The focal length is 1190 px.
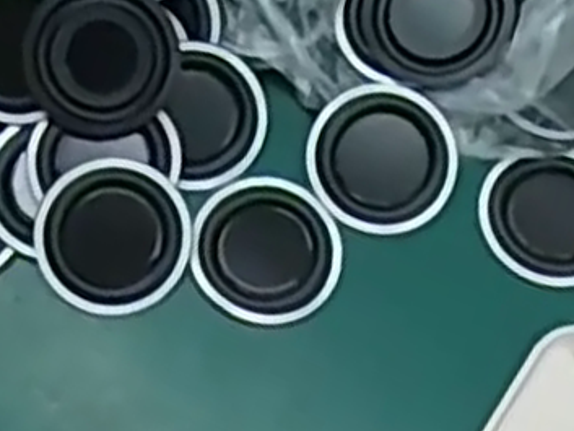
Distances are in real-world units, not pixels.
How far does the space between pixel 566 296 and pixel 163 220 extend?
0.105 m

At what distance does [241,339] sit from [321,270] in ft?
0.089

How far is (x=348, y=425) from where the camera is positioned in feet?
0.962

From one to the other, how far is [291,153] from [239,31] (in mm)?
35

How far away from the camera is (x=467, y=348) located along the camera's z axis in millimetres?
299

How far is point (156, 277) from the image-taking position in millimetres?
301

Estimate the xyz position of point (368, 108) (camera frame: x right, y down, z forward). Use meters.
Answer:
(0.021, -0.028, 0.312)

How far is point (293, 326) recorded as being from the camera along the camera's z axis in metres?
0.301

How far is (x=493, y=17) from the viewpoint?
0.308 meters

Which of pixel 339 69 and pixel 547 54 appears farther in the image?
pixel 339 69

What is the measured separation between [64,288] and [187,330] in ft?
0.108

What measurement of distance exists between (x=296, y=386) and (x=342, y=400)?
0.012m

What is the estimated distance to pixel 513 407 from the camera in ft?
0.963

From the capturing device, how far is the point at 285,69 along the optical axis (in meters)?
0.317

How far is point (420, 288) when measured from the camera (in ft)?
1.002

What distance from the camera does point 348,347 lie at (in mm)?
300

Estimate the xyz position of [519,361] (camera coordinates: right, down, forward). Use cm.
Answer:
(5.8, 3.6, 29.8)

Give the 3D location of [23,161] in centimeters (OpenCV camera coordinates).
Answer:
(-6.8, -1.4, 30.5)

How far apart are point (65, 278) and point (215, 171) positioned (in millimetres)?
48
